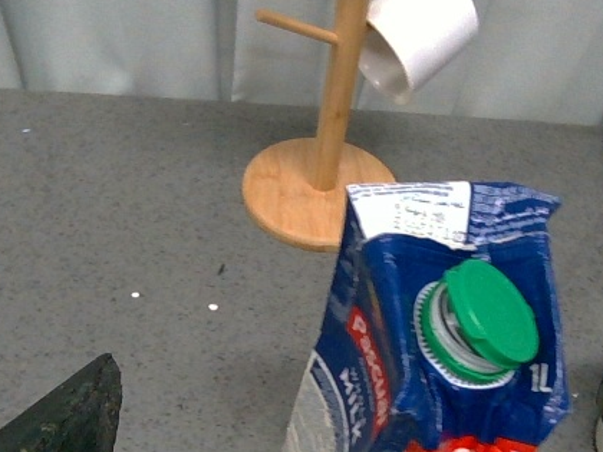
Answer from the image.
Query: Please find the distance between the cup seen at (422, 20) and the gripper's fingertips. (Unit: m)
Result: That's about 0.331m.
